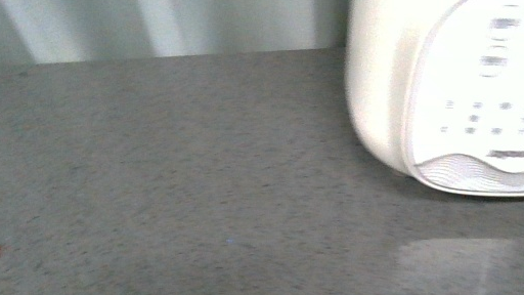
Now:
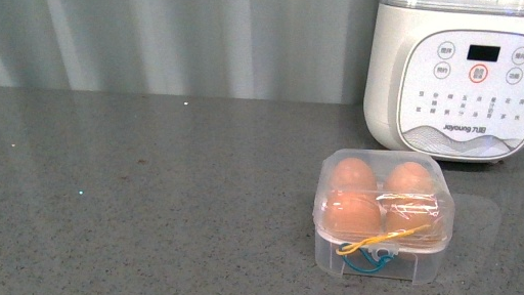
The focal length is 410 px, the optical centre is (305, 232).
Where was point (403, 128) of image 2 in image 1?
[416, 158]
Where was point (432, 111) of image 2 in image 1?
[469, 130]
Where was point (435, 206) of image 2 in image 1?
out of view
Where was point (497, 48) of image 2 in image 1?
out of view
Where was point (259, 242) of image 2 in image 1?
out of view
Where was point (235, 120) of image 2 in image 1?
[157, 112]
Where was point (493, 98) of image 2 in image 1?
out of view
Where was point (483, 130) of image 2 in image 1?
out of view
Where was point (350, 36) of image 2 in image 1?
out of view
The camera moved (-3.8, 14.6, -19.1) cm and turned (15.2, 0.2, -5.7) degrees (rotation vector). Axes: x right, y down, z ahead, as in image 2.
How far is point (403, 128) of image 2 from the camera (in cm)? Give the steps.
Same point in image 1: (416, 158)
Lens distortion: small
With the camera's turn undone = (416, 158) rotated by (-15.2, -0.2, 5.7) degrees = (415, 279)
Shift in y = 279 - 128 = 151 px
Pixels from centre = 279 - 232 = 47 px
Depth = (focal length * move down - pixels from centre * move ahead) / shift = (410 * 14.6 - 47 * (-19.1)) / 151 = (5986 - (-897.7)) / 151 = 6883.7 / 151 = 45.6 cm
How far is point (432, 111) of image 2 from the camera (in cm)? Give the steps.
Same point in image 1: (469, 130)
Lens distortion: small
With the camera's turn undone = (469, 130) rotated by (-15.2, -0.2, 5.7) degrees = (467, 257)
Shift in y = 257 - 111 = 146 px
Pixels from centre = 257 - 232 = 25 px
Depth = (focal length * move down - pixels from centre * move ahead) / shift = (410 * 14.6 - 25 * (-19.1)) / 146 = (5986 - (-477.5)) / 146 = 6463.5 / 146 = 44.3 cm
